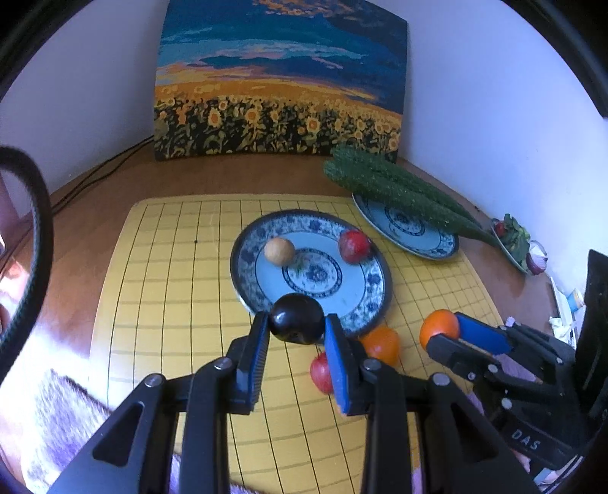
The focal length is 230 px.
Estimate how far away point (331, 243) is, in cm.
24.1
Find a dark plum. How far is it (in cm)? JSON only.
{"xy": [297, 318], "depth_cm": 11.1}
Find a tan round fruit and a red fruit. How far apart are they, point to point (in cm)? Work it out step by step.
Tan round fruit: at (279, 251), depth: about 19.6 cm
Red fruit: at (354, 246), depth: about 20.8 cm
Difference across the image: about 6.7 cm
Depth difference = 20.8 - 19.6 = 1.2 cm
Straight-line distance = sqrt(difference across the image^2 + depth difference^2) = sqrt(6.7^2 + 1.2^2) = 6.8 cm
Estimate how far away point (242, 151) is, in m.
0.355
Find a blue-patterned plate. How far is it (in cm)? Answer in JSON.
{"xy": [374, 304], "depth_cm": 19.4}
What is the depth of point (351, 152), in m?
0.300
